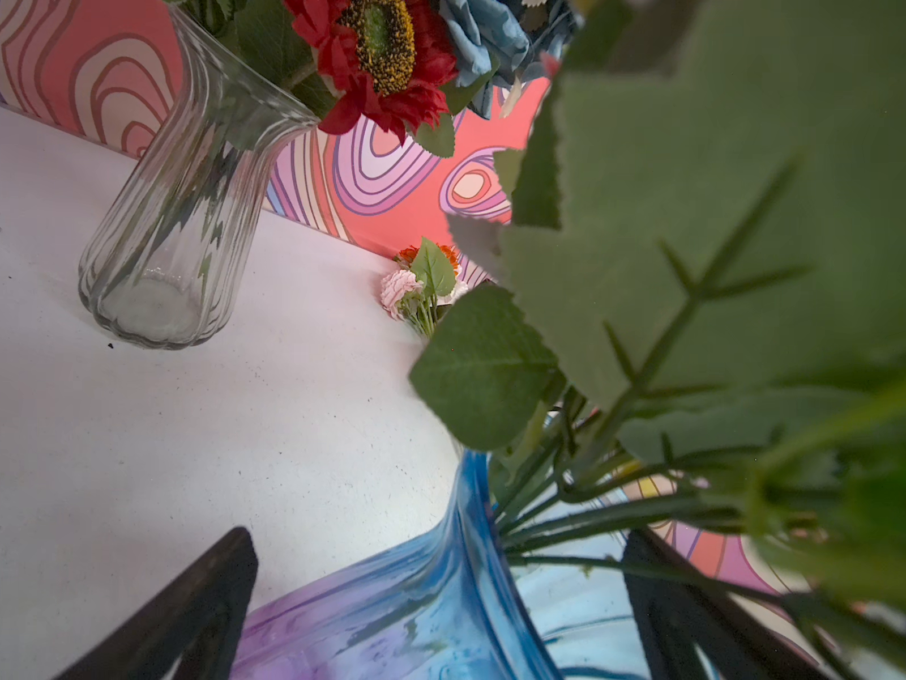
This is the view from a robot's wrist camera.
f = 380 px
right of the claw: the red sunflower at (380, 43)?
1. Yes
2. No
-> 2. No
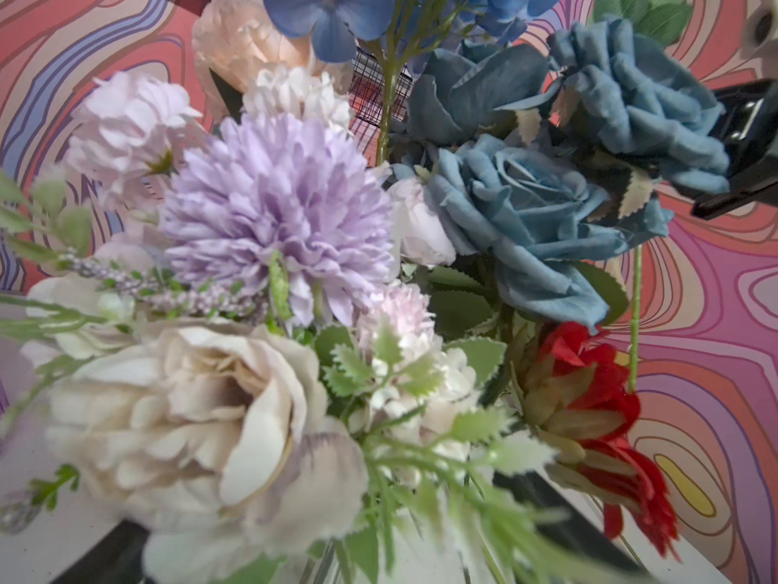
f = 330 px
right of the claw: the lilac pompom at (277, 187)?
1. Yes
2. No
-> 2. No
